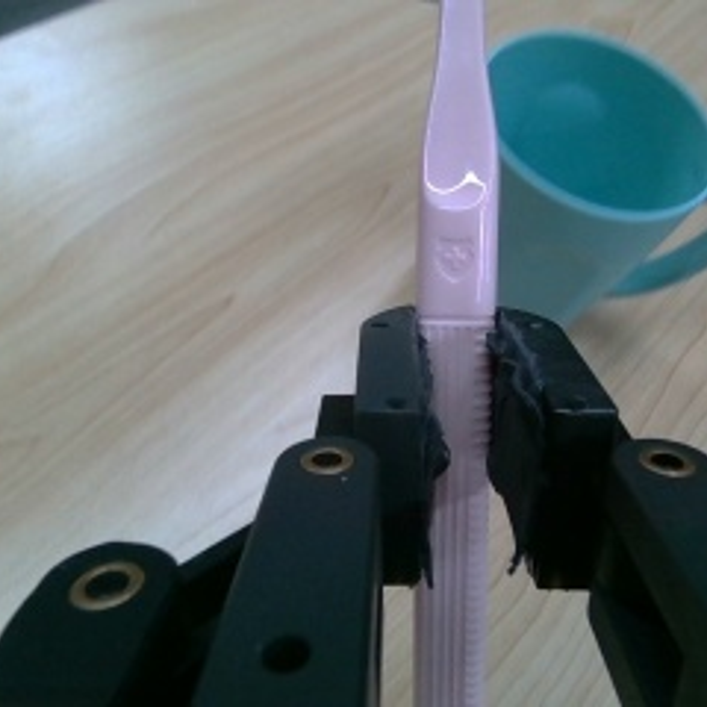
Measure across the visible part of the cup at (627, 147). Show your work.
Actual size ≈ 9.9 cm
Edge pixels: (623, 45), (633, 292)
Size in the image = √((633 − 623)² + (292 − 45)²) = 247 px
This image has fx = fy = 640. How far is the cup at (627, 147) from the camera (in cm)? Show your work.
Distance from the camera = focal length × actual size / size in the image = 640 × 9.9 / 247 = 25.7 cm
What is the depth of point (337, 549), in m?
0.06
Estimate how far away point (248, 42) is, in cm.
34.5
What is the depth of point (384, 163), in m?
0.32
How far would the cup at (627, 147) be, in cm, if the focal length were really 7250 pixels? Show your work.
Distance from the camera = focal length × actual size / size in the image = 7250 × 9.9 / 247 = 290.6 cm
